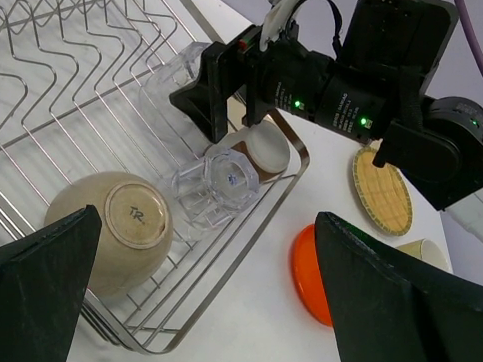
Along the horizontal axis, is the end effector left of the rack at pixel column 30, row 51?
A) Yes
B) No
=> B)
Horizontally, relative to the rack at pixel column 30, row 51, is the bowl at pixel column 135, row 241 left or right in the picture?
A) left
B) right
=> B)
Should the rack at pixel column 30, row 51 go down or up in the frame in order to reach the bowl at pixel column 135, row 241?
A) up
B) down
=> B)
